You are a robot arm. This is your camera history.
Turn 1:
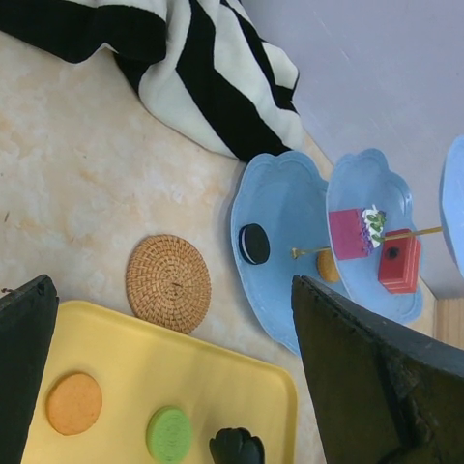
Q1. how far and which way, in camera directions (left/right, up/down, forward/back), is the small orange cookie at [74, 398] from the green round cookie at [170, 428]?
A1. left 7.1 centimeters / up 4.7 centimeters / back 5.4 centimeters

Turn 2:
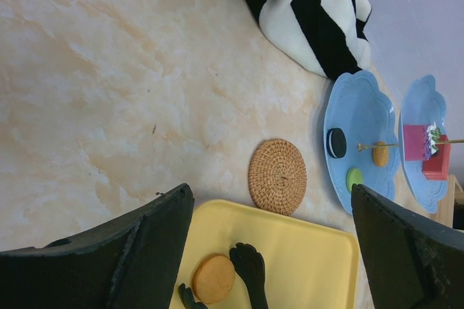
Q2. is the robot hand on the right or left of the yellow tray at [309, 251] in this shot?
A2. left

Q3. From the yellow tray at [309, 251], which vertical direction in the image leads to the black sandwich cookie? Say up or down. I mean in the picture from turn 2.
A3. up

